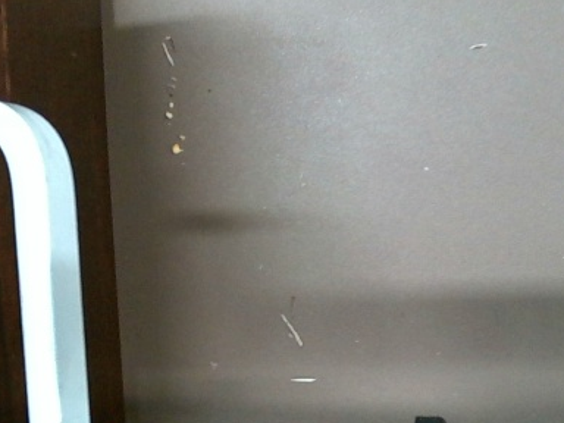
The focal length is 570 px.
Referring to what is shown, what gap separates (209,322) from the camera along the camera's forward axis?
271 mm

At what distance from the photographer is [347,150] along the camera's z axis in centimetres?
25.3

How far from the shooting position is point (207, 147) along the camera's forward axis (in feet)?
0.873

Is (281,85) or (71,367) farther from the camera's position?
(281,85)

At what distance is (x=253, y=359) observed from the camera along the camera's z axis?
26.8 cm

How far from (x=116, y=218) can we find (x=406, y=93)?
0.485 feet

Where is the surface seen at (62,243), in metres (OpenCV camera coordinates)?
(-0.047, 0.007, 0.121)

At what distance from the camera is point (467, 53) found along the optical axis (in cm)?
24.0

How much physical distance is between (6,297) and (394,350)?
166 millimetres

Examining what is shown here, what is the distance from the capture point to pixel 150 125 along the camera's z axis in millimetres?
271

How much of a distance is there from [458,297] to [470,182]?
0.164 ft

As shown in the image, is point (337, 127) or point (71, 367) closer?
point (71, 367)

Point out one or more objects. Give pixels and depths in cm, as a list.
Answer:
- white U-shaped handle (44, 325): 11.7 cm

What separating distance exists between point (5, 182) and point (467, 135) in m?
0.179

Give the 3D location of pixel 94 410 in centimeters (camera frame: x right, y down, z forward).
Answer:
(-8.2, 8.7, 24.8)

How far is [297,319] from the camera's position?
0.862 ft

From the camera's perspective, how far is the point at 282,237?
0.262 m

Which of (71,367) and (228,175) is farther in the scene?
(228,175)
